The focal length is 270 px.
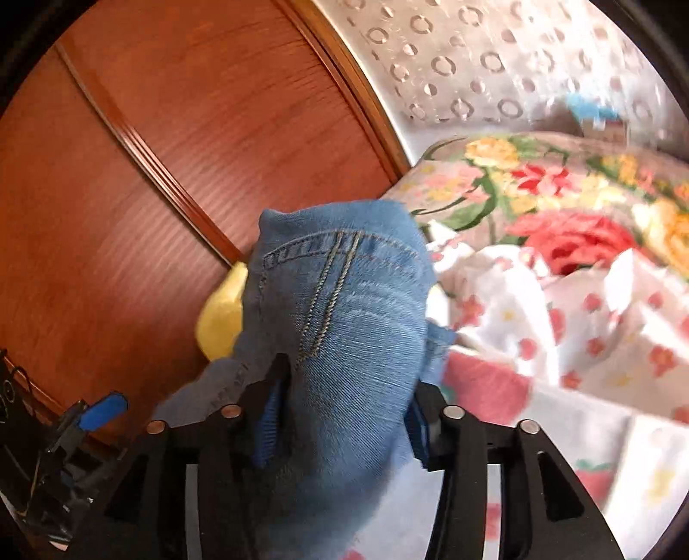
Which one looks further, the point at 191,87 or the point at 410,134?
the point at 410,134

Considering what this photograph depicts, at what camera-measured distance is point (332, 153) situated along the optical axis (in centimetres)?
77.8

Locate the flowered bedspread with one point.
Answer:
[560, 267]

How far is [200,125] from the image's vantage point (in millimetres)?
492

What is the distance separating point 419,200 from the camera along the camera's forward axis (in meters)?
0.720

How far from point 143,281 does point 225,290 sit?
0.239m

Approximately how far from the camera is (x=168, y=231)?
0.535m

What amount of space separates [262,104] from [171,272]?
516mm

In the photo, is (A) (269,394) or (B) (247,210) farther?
(B) (247,210)

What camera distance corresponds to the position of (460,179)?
699mm

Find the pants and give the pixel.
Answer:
[345,310]

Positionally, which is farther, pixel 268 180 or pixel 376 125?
pixel 376 125

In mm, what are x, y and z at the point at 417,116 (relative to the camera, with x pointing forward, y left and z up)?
(1458, -515, 1196)

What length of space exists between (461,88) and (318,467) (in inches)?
69.87

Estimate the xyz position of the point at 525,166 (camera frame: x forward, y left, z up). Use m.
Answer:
(0.610, -0.570, 0.394)

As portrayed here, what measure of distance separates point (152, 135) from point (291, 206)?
0.442 metres

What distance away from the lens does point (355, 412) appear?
8.8cm

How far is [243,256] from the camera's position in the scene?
0.661 metres

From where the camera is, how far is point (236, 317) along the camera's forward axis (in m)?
0.458
